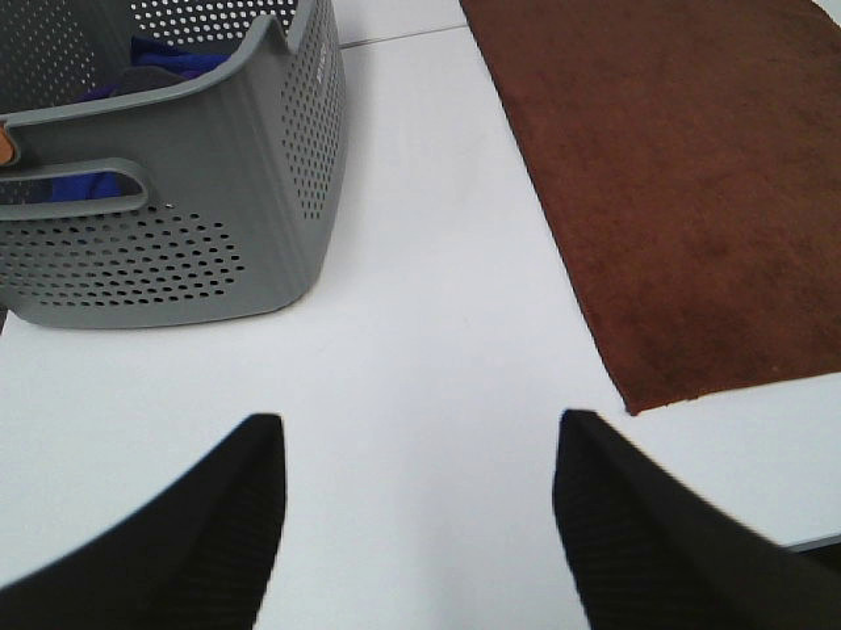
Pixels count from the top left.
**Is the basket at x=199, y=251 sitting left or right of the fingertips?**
left

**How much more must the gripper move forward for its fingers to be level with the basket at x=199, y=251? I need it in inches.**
about 11 inches

